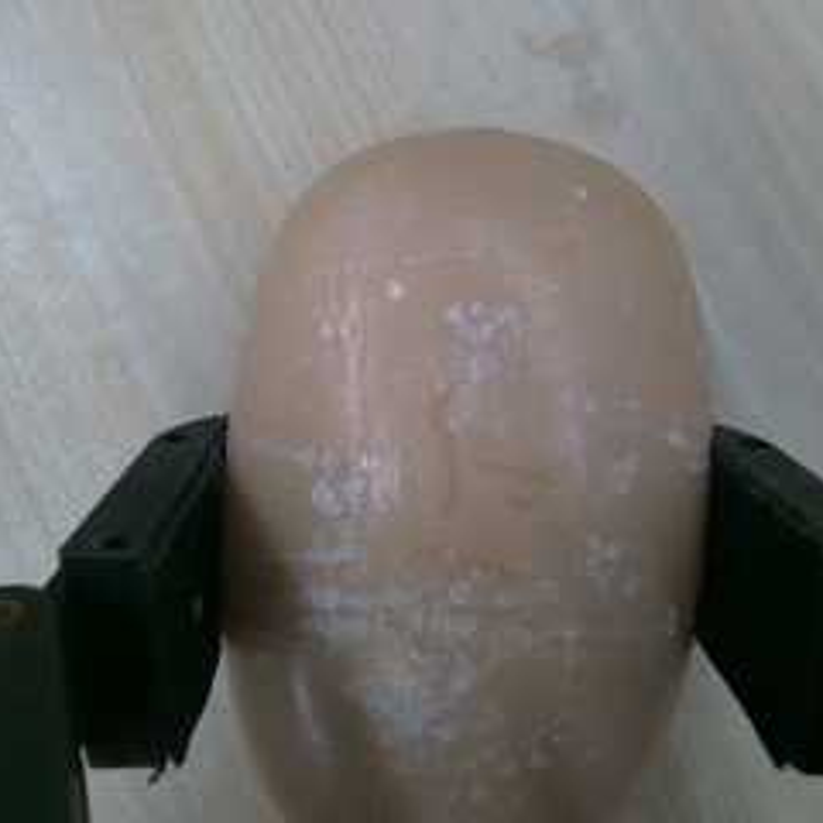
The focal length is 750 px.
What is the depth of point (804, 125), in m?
0.113
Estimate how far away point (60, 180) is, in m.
0.113
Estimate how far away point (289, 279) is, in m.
0.079
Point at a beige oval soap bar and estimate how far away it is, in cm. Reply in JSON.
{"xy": [468, 485], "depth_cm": 7.2}
